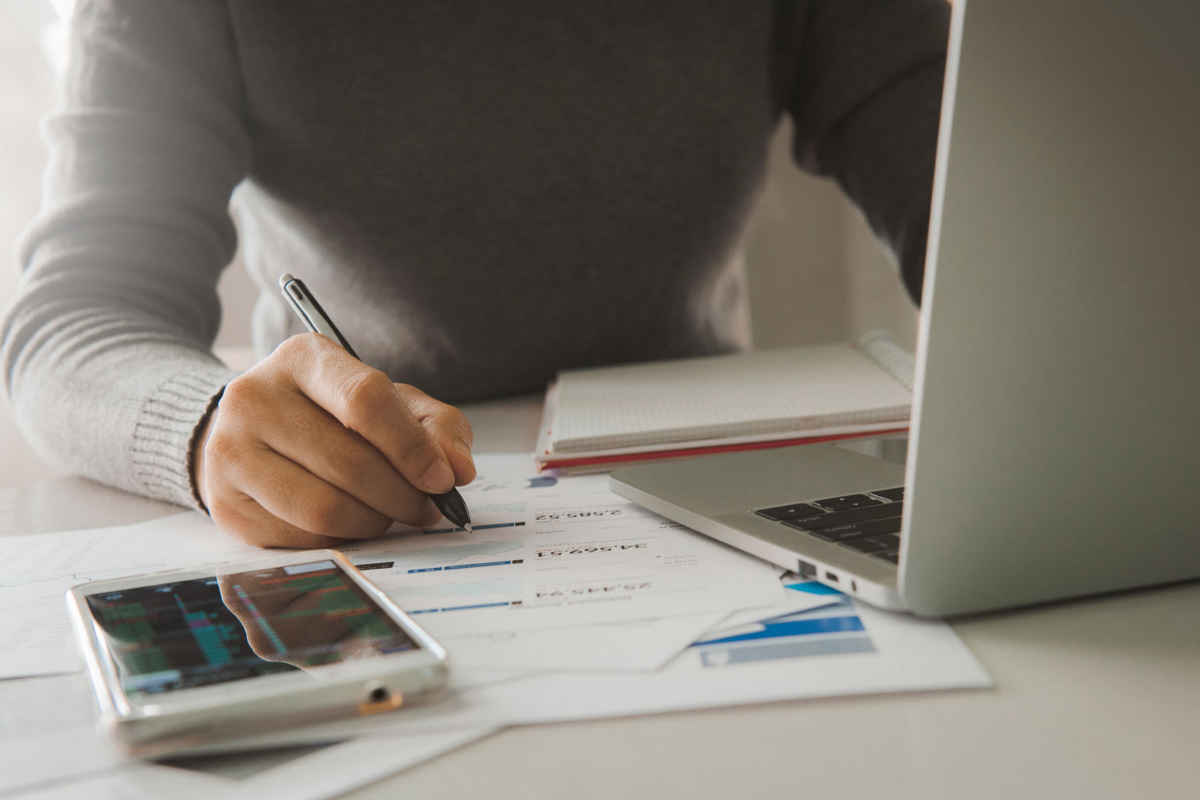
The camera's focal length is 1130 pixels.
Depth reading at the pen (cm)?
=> about 46.6 cm
